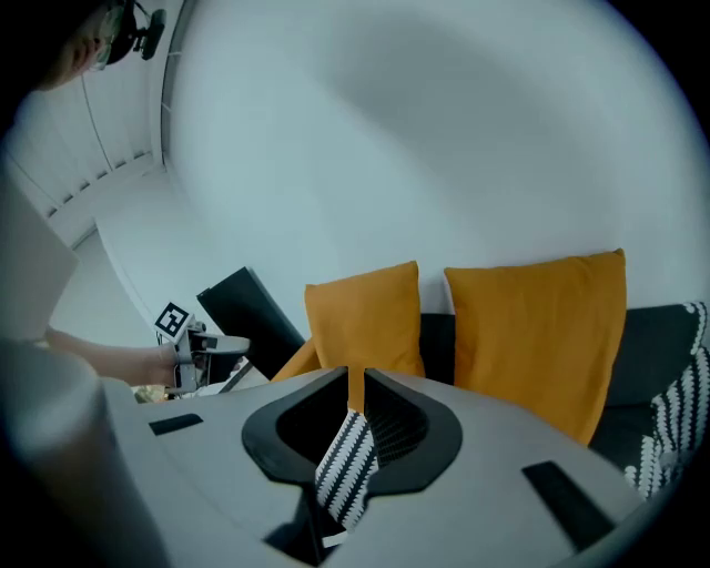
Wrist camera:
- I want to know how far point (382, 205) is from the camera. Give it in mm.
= 392
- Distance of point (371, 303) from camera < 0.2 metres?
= No
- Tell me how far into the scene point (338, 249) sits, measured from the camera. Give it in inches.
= 21.9
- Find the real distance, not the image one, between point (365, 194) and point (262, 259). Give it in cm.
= 76.3
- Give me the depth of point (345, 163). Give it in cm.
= 37.3
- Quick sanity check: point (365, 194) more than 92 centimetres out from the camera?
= No
